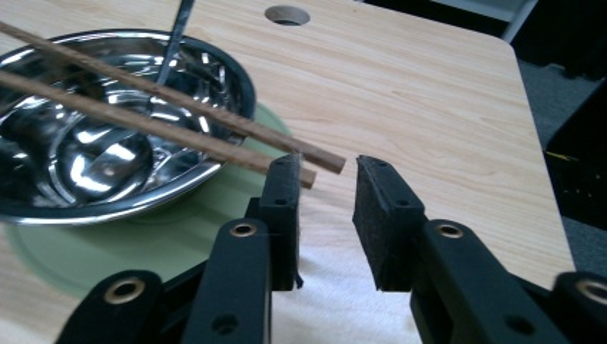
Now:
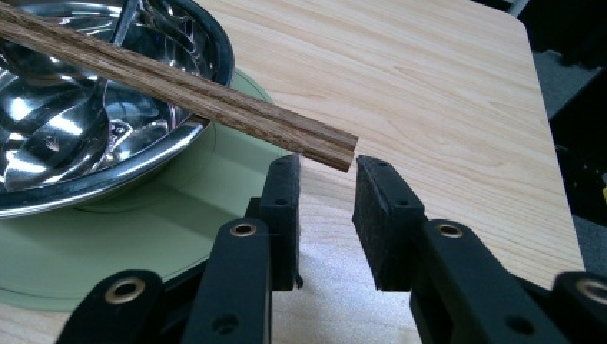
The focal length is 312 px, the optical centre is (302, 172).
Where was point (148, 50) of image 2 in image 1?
[184, 89]
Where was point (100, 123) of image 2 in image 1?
[146, 152]
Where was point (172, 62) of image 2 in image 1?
[205, 99]
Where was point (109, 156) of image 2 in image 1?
[153, 179]
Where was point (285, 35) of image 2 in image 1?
[294, 68]
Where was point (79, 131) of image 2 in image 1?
[129, 158]
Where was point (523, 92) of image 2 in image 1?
[512, 108]
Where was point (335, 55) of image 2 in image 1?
[339, 84]
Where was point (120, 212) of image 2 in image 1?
[165, 224]
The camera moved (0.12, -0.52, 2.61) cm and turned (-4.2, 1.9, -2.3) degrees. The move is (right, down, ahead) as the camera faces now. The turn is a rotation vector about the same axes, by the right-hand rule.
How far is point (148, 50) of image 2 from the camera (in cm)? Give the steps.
Same point in image 1: (184, 89)
Lens distortion: small
Without the rotation = (184, 89) rotated by (4.2, -1.9, 2.3) degrees = (173, 58)
Parallax in x = 173 - 148 = 25 px
Pixels from centre = 173 - 302 = -129 px
Depth = (focal length * move right - pixels from centre * move ahead) / parallax = (312 * 0.12 - (-129) * 2.61) / 25 = (37.44 - (-336.69)) / 25 = 374.13 / 25 = 15.0 cm
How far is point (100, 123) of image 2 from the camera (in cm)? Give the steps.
Same point in image 1: (146, 152)
Lens distortion: small
Without the rotation = (146, 152) rotated by (4.2, -1.9, 2.3) degrees = (133, 122)
Parallax in x = 133 - 100 = 33 px
Pixels from centre = 133 - 302 = -169 px
Depth = (focal length * move right - pixels from centre * move ahead) / parallax = (312 * 0.12 - (-169) * 2.61) / 33 = (37.44 - (-441.09)) / 33 = 478.53 / 33 = 14.5 cm
